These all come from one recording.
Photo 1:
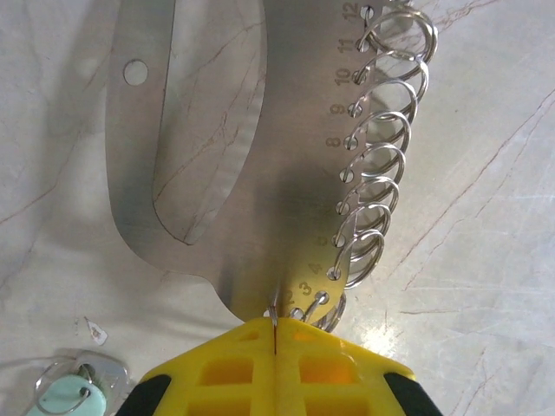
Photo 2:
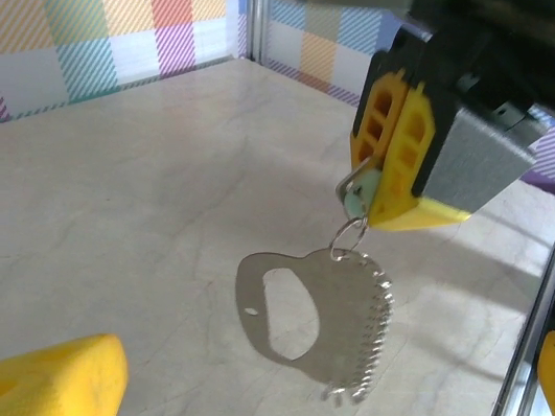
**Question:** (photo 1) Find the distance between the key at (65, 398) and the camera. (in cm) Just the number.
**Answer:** 12.1

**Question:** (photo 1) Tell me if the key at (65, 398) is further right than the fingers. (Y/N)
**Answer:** N

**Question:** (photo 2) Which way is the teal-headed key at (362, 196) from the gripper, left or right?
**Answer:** right

